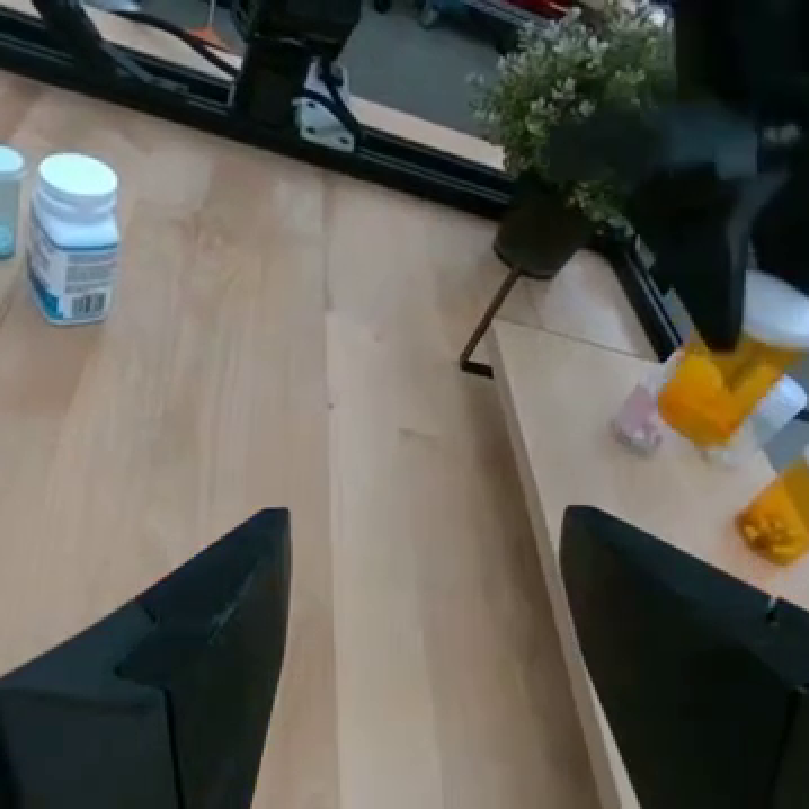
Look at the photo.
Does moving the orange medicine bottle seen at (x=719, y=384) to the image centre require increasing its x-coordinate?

no

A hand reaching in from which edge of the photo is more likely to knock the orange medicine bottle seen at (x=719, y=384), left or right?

right

